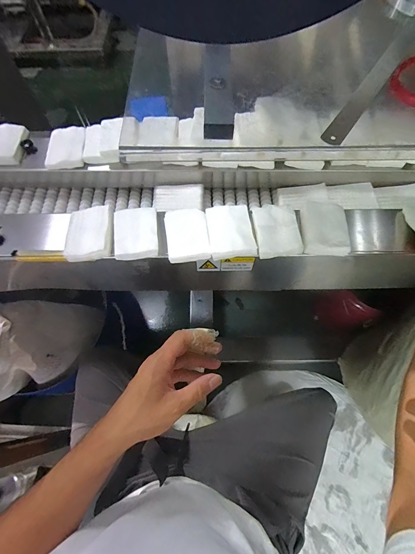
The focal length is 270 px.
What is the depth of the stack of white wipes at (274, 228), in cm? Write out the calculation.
Edge pixels: (271, 205), (281, 257)
Actual span: about 9.1 cm
Span in the image = sqrt((281 - 271)^2 + (257 - 205)^2) = 53 px
Distance = focal length * actual span / span in the image = 270 * 9.1 / 53 = 46.4 cm
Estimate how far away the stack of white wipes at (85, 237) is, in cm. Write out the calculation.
Edge pixels: (90, 207), (90, 261)
Actual span: about 9.1 cm
Span in the image = 261 - 207 = 54 px
Distance = focal length * actual span / span in the image = 270 * 9.1 / 54 = 45.5 cm
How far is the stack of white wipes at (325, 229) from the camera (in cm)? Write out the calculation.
Edge pixels: (325, 202), (325, 256)
Actual span: about 9.3 cm
Span in the image = 256 - 202 = 54 px
Distance = focal length * actual span / span in the image = 270 * 9.3 / 54 = 46.5 cm
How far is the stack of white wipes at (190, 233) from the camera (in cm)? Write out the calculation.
Edge pixels: (182, 209), (189, 262)
Actual span: about 9.1 cm
Span in the image = sqrt((189 - 182)^2 + (262 - 209)^2) = 53 px
Distance = focal length * actual span / span in the image = 270 * 9.1 / 53 = 46.4 cm
